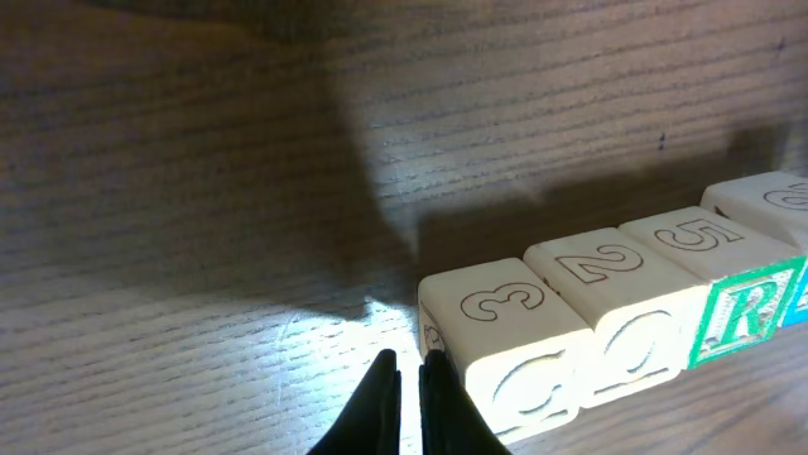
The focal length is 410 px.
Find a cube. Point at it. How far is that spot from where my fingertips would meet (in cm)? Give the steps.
Where the fingertips would meet: pixel (402, 373), depth ≈ 9.5 cm
Cube: pixel (638, 298), depth ≈ 8.8 cm
Forward = object depth − fingertip depth = 8.8 − 9.5 = -0.7 cm
Right of the fingertips ≈ 5.1 cm
Down from the fingertips ≈ -1.8 cm
Total distance = √(forward² + right² + down²) = √((-0.7)² + 5.1² + (-1.8)²) = 5.5 cm
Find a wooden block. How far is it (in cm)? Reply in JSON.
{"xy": [514, 336], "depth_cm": 8.3}
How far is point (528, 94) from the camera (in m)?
0.091
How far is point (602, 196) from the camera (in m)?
0.110
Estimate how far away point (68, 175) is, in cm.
7.2
